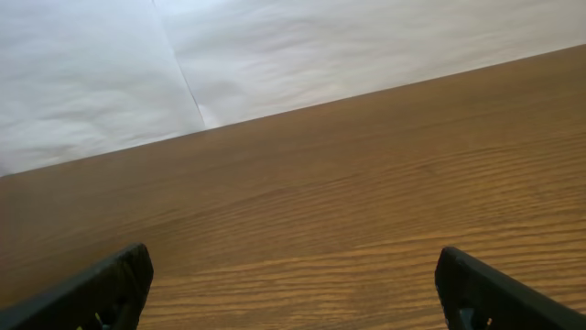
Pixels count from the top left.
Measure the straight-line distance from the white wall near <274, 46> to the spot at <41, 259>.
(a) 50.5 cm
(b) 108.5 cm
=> (a) 50.5 cm
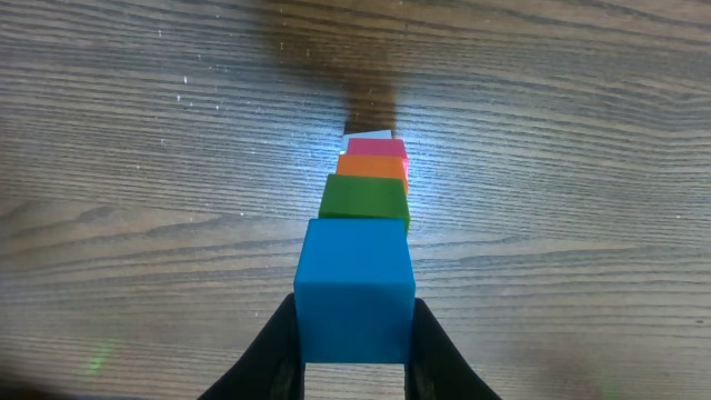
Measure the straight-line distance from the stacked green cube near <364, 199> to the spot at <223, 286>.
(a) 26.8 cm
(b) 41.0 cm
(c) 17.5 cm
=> (c) 17.5 cm
